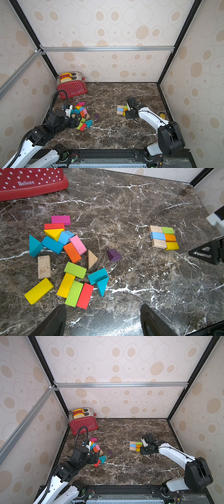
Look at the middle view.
How far in front of the end effector tip, along its axis, is the red polka-dot toaster at (14, 184) in cm?
28.8
How far in front of the end effector tip, along its axis, is the flat two-by-three rectangle at (163, 237) in cm?
33.5
How far in front of the end effector tip, along its axis, is the purple wedge at (113, 255) in cm?
21.7
How far in front of the end effector tip, along its axis, is the red brick at (85, 296) in cm?
13.0
In the wrist image, what vertical offset does the red polka-dot toaster at (14, 184) have from the end effector's pointing axis in cm?
up 13.4
Give me the side offset to the red brick at (85, 296), measured from the fingertips. Use cm.
left 4.6
